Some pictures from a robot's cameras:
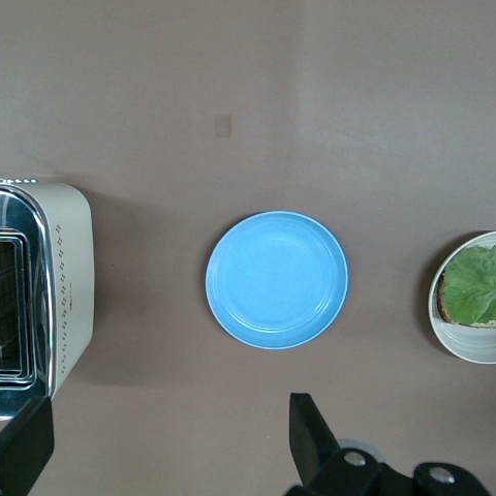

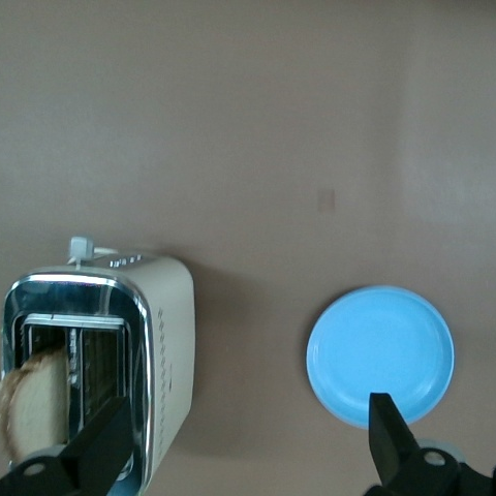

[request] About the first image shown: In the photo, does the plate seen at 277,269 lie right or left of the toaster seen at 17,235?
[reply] Right
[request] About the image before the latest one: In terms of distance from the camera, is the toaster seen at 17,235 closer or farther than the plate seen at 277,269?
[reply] Closer
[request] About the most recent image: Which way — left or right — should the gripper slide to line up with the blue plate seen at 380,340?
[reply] Right
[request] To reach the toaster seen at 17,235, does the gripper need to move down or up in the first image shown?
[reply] Up
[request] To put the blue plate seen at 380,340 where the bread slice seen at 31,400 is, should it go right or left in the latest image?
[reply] Left
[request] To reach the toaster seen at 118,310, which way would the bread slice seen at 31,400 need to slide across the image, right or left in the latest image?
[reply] Right
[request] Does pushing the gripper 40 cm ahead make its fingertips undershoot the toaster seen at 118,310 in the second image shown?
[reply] No
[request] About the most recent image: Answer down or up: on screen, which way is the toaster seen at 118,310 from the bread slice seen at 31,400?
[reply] Up
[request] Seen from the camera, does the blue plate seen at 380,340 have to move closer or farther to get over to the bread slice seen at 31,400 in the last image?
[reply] Closer
